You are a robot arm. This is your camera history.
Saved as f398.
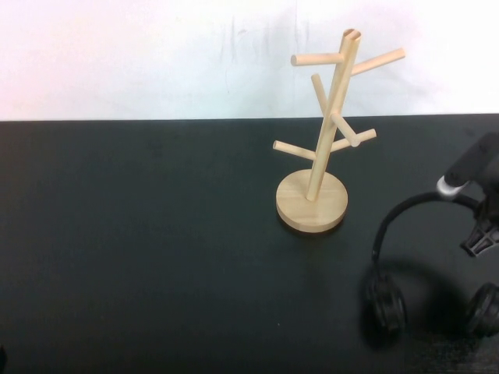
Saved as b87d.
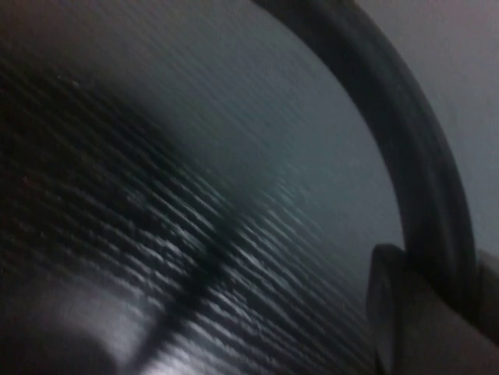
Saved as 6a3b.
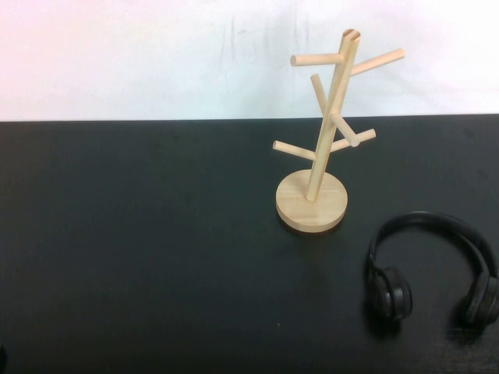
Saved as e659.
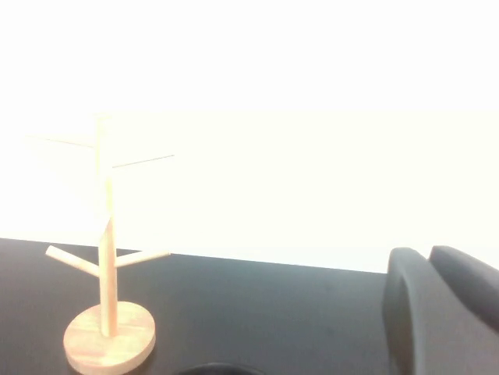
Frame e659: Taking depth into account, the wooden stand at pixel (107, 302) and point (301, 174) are 0.36 m apart.
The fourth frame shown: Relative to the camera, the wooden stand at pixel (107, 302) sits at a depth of 0.61 m.
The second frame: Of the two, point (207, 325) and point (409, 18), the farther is point (409, 18).
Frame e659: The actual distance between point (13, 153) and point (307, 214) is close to 0.52 m.
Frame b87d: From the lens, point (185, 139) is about 0.20 m away.
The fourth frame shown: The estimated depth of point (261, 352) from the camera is 0.63 m.
